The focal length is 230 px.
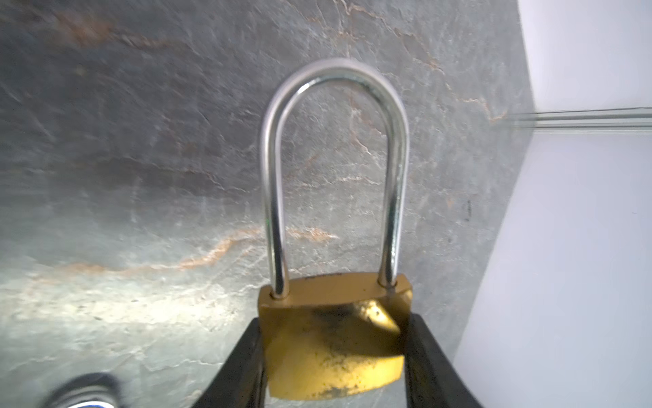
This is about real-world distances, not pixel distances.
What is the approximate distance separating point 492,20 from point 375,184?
28.7cm

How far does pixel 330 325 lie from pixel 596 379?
0.666 meters

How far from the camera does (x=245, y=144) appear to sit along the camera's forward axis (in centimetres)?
14.3

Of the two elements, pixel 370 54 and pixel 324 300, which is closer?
pixel 324 300

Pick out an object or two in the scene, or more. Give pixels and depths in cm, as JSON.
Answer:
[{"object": "brass padlock", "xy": [331, 353], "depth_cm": 8.6}]

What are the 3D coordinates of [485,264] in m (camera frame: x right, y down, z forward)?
(0.359, 0.136, 0.530)

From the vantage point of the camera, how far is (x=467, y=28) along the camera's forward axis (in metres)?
0.274

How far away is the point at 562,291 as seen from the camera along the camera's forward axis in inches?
19.15

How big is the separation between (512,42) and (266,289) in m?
0.502

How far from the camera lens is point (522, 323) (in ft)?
1.664

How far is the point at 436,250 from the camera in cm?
34.7

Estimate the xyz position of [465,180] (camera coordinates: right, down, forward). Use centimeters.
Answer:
(21.2, -3.1, 35.9)

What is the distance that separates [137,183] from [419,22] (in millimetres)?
260

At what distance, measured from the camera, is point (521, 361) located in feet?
1.622

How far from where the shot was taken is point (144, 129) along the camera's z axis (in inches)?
4.41

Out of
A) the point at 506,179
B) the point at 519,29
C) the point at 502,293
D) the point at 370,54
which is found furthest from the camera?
the point at 502,293

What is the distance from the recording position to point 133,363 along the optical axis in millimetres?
129

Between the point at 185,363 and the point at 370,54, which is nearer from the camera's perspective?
the point at 185,363
